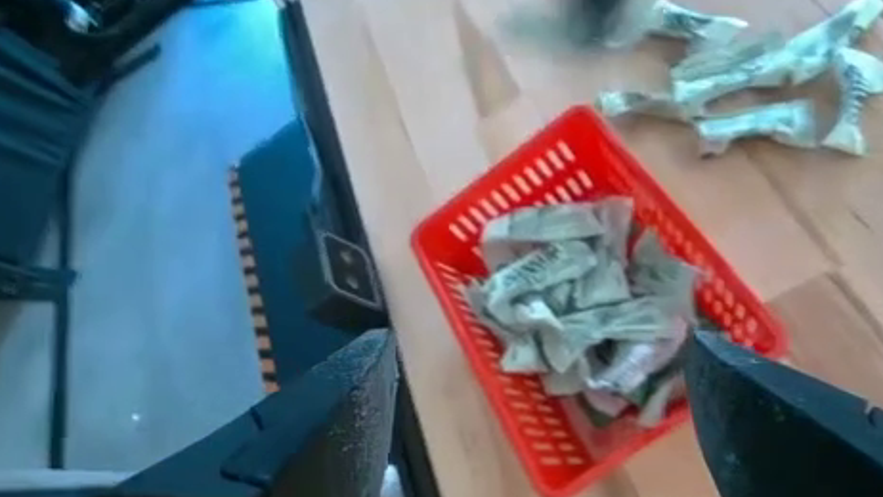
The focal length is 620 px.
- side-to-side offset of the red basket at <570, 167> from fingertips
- It's 0.031 meters right.
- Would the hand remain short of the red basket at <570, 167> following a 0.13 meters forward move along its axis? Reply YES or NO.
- YES.
